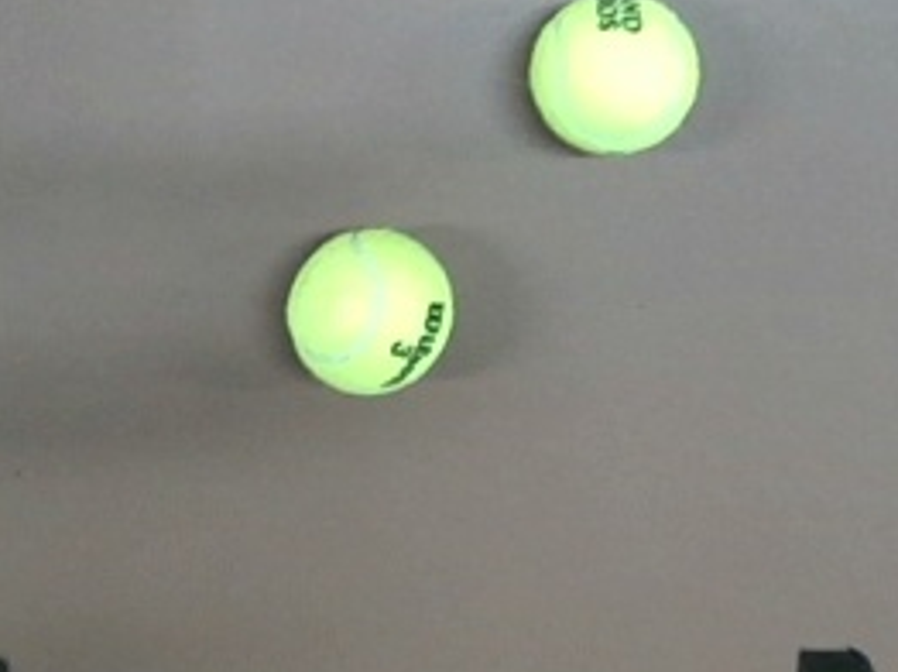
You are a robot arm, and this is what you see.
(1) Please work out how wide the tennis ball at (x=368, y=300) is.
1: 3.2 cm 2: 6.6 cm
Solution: 2: 6.6 cm
